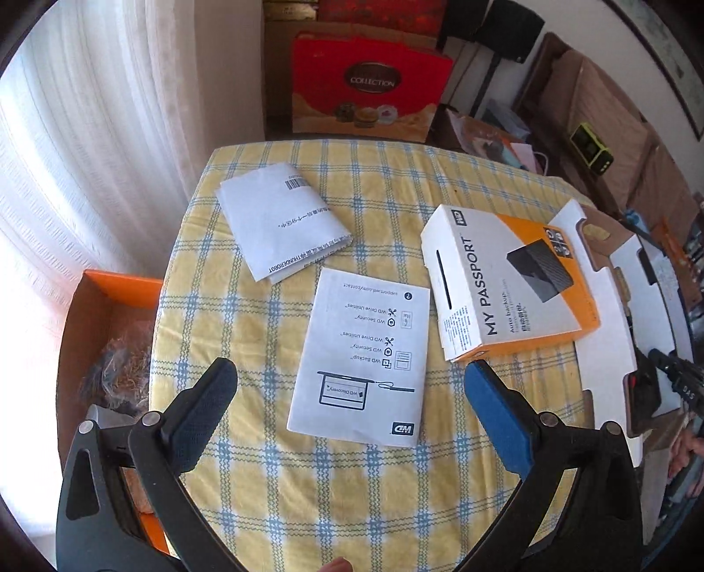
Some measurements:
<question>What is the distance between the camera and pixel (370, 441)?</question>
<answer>Approx. 13.7cm</answer>
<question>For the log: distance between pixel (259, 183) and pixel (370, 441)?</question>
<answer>Approx. 20.9cm</answer>
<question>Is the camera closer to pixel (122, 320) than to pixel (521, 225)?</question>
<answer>No</answer>
